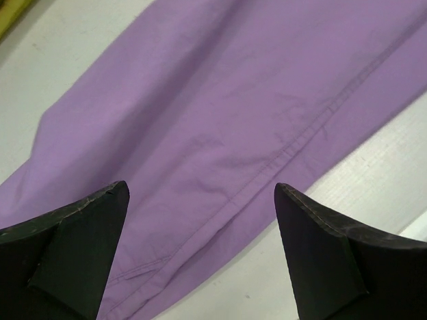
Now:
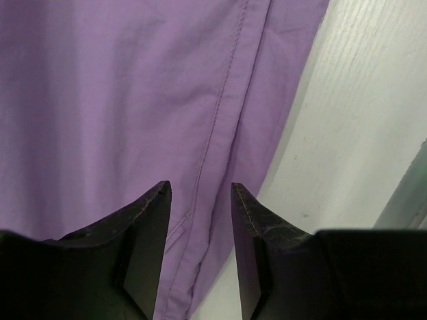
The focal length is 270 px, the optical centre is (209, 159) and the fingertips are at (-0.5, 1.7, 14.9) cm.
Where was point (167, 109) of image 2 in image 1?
[195, 188]
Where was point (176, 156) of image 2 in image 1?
[182, 217]
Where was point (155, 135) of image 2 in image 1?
[177, 197]
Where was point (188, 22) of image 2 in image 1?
[236, 154]
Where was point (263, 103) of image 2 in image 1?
[250, 218]
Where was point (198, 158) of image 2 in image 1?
[194, 227]
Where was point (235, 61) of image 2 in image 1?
[247, 187]
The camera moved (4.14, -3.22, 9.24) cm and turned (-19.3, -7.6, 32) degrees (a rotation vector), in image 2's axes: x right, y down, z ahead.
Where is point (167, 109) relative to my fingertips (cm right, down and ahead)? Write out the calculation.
In image 1: (195, 188)
Lens distortion: small
Corrected for the turn = (195, 188) rotated by (19.3, 7.6, -32) degrees = (222, 94)
Disparity in x = 222 - 167 = 55 px
Pixels from centre = 222 - 209 = 13 px
Depth = (focal length · move right - pixels from centre · move ahead) / disparity = (270 · 4.14 - 13 · 9.24) / 55 = (1117.8 - 120.12) / 55 = 997.68 / 55 = 18.1 cm
Right of the camera = (x - centre x) · depth / focal length = (167 - 209) · 18.1 / 270 = -2.8 cm
Down from the camera = (y - centre y) · depth / focal length = (109 - 159) · 18.1 / 270 = -3.4 cm
From the fingertips = (right, down, depth) - fingertips = (-2.8, -3.4, 18.1) - (-0.5, 1.7, 14.9) = (-2.3, -5.1, 3.2) cm
Between the fingers? no
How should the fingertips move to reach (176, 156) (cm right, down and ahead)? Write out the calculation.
In image 1: (182, 217)
Lens distortion: small
Corrected for the turn = (182, 217) rotated by (19.3, 7.6, -32) degrees = (226, 125)
Disparity in x = 226 - 176 = 50 px
Pixels from centre = 226 - 209 = 17 px
Depth = (focal length · move right - pixels from centre · move ahead) / disparity = (270 · 4.14 - 17 · 9.24) / 50 = (1117.8 - 157.08) / 50 = 960.72 / 50 = 19.2 cm
Right of the camera = (x - centre x) · depth / focal length = (176 - 209) · 19.2 / 270 = -2.3 cm
Down from the camera = (y - centre y) · depth / focal length = (156 - 159) · 19.2 / 270 = -0.2 cm
From the fingertips = (right, down, depth) - fingertips = (-2.3, -0.2, 19.2) - (-0.5, 1.7, 14.9) = (-1.8, -1.9, 4.3) cm
Between the fingers? no
